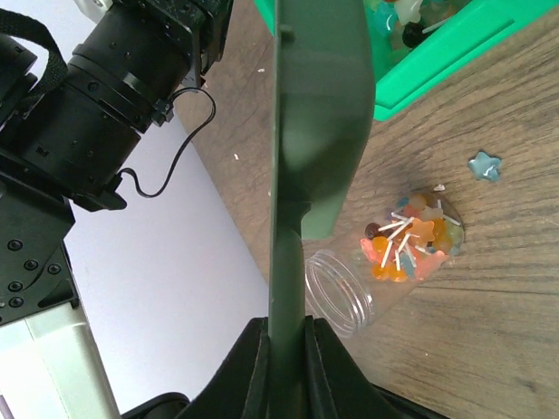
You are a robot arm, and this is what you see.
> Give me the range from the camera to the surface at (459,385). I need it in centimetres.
36.5 centimeters
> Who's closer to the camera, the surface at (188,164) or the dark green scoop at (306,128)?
the dark green scoop at (306,128)
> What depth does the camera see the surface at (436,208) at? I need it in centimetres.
27.3 centimeters
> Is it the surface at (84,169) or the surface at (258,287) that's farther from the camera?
the surface at (258,287)
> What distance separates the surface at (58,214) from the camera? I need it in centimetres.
19.4 centimeters
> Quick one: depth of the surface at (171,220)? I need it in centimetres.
76.8 centimeters
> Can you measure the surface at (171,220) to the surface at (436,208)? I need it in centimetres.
60.9 centimeters
